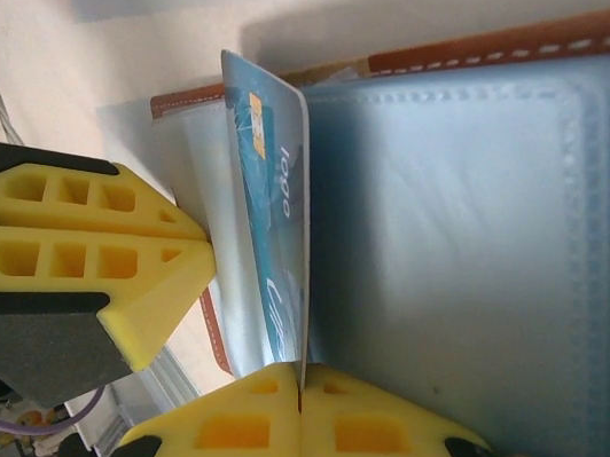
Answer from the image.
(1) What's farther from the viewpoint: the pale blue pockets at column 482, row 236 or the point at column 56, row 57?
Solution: the point at column 56, row 57
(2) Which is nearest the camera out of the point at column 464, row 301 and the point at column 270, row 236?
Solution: the point at column 464, row 301
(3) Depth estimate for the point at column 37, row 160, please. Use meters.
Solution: around 0.129 m
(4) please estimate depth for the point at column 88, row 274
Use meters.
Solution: around 0.112 m
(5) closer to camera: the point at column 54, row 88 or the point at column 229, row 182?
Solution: the point at column 229, row 182
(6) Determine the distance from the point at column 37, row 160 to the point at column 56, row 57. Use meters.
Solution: around 0.142 m
